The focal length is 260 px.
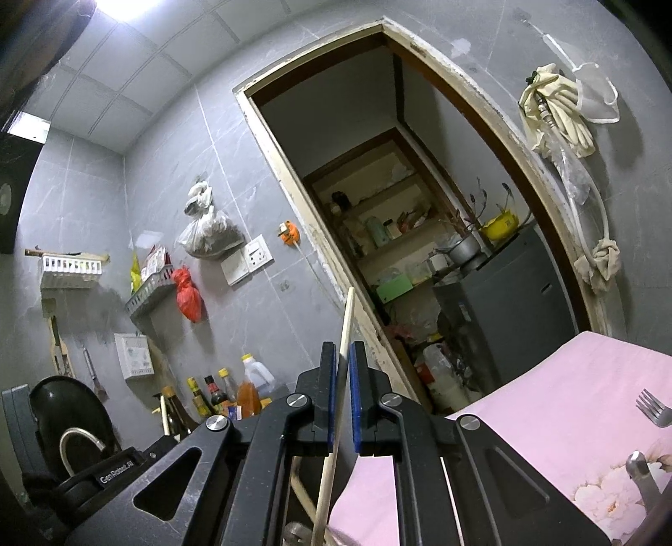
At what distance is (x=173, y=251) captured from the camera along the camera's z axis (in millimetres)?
828

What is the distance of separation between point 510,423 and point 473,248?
3.789 ft

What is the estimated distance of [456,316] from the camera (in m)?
1.216

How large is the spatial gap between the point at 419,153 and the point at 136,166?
1.936 metres

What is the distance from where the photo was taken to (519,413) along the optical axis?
25.3 centimetres

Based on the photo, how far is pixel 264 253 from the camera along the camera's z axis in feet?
2.411

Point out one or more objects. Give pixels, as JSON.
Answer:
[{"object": "fork", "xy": [653, 410]}, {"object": "pink floral cloth", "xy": [567, 399]}]

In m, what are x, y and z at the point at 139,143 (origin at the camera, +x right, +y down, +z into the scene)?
(-1.088, -0.767, 0.942)

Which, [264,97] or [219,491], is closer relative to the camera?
[219,491]

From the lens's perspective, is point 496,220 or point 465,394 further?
point 465,394

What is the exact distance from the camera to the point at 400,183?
1.937 metres

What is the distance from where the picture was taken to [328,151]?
197.6cm

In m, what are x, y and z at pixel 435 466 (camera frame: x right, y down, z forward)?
(0.026, 0.048, 0.052)

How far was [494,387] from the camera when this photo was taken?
1069mm

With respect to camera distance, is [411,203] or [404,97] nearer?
[404,97]

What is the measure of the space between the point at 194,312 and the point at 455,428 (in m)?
0.827

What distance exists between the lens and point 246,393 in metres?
0.630

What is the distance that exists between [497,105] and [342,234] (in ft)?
5.041
